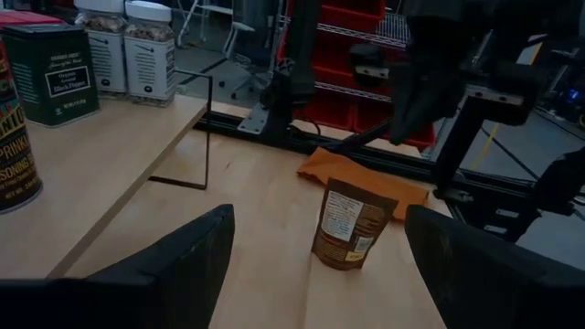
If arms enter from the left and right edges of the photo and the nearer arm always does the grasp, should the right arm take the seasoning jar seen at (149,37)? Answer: No.
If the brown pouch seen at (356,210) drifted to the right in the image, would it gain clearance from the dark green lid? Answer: Yes.
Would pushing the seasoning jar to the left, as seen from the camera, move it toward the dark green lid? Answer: Yes.
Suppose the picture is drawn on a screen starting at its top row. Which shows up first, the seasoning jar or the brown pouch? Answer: The seasoning jar.
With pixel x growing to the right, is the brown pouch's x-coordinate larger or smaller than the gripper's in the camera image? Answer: Larger.
